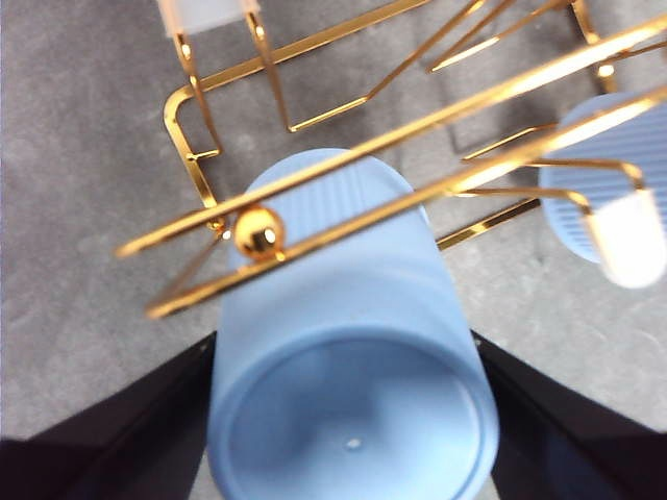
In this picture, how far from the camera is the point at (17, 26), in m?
Around 0.234 metres

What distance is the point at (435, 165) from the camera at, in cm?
Around 27.1 centimetres

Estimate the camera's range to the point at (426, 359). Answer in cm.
Around 8.6 centimetres

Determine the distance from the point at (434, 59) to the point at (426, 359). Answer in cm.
Around 22.2 centimetres

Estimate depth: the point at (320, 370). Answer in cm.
Around 8.5 centimetres

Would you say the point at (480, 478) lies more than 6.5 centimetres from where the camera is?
Yes

